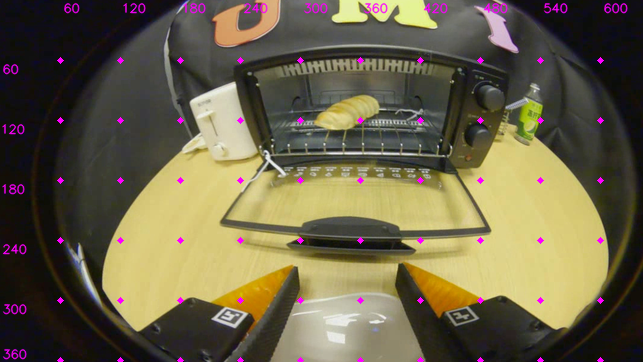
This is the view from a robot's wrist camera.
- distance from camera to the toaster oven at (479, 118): 0.16 metres
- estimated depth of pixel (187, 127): 0.73 metres
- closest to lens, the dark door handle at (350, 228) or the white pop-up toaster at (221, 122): the dark door handle
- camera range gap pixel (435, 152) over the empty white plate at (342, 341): 0.12 metres
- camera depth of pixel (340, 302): 0.13 metres
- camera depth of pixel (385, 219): 0.20 metres
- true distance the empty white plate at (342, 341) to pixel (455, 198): 0.22 metres
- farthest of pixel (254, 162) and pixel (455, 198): pixel (254, 162)
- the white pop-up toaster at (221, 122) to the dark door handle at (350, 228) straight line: 0.27 metres
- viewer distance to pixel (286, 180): 0.29 metres
